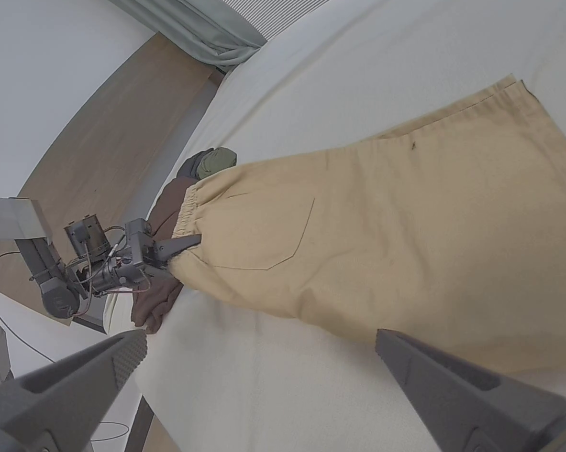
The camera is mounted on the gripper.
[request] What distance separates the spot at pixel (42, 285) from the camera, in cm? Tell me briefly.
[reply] The spot at pixel (42, 285) is at a depth of 25.7 cm.
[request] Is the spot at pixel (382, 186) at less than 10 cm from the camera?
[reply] No.
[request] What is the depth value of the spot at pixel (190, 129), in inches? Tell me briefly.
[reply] Measured from the camera, the spot at pixel (190, 129) is 43.6 in away.
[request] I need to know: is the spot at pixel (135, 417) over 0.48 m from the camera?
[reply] Yes.
